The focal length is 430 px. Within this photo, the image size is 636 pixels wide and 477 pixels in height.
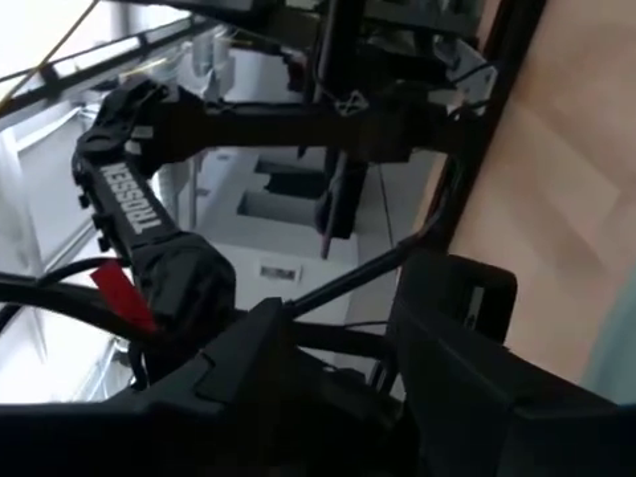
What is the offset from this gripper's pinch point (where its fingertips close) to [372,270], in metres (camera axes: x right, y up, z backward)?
(0.066, -0.025, -0.471)

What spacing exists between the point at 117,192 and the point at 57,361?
129.55 inches

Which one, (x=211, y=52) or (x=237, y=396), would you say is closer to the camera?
(x=237, y=396)

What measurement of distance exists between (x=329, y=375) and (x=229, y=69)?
14.929 feet

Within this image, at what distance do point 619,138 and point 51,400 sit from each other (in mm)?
3576

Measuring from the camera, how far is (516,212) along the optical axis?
1.345 feet

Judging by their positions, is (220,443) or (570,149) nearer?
(220,443)

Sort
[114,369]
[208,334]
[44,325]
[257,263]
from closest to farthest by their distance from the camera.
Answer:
[208,334] → [44,325] → [114,369] → [257,263]

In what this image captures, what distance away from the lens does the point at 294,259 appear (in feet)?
13.705

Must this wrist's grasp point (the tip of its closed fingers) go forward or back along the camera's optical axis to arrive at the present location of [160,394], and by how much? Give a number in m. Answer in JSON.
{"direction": "back", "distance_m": 0.051}

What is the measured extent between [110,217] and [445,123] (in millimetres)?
367

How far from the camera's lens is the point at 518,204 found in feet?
1.335

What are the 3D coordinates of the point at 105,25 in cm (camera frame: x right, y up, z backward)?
(-138.1, 138.0, -272.8)

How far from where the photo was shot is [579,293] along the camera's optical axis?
0.994 ft

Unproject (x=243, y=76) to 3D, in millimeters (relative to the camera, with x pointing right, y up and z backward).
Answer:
(-759, 1639, -4321)

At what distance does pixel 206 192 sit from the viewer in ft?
14.556

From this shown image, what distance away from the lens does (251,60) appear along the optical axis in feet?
14.232

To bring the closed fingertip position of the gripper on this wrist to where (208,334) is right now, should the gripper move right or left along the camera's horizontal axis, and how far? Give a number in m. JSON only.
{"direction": "left", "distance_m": 0.067}

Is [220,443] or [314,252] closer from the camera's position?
[220,443]

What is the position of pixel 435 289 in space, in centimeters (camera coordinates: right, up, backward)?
(3.9, -1.7, -14.6)

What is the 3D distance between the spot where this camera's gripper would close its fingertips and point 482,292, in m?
0.075

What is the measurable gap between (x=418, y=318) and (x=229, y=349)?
0.140ft

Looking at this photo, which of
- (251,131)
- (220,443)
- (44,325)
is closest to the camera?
(220,443)

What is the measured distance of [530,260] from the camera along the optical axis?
0.371 metres

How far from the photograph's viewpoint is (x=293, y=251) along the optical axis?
4202 mm

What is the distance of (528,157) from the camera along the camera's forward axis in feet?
1.326

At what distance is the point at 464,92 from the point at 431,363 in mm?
499
